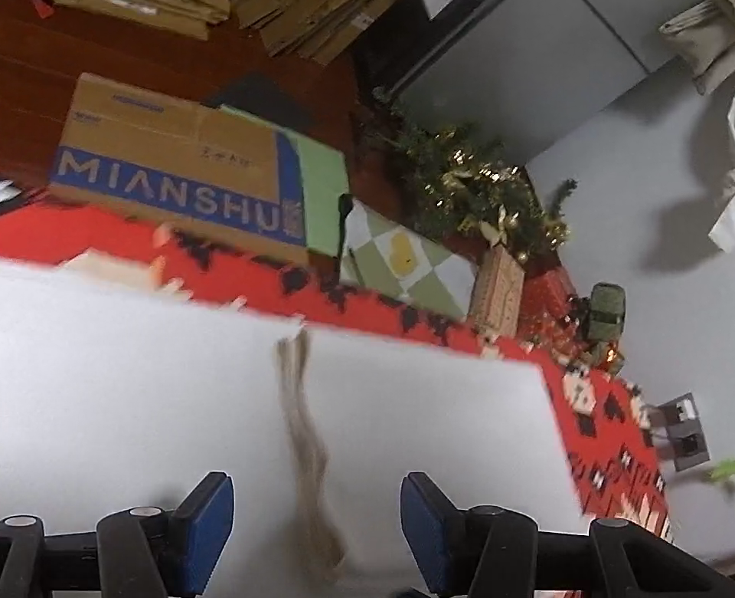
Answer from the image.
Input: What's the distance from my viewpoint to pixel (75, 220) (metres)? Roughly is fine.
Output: 0.23 m
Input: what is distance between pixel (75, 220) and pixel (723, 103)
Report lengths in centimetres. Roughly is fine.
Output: 161 cm
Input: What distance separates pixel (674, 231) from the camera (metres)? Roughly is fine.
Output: 1.36 m
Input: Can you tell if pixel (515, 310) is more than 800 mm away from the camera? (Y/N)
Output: Y
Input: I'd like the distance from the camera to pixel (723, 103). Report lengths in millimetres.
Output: 1277 mm
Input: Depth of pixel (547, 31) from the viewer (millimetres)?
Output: 1305 mm
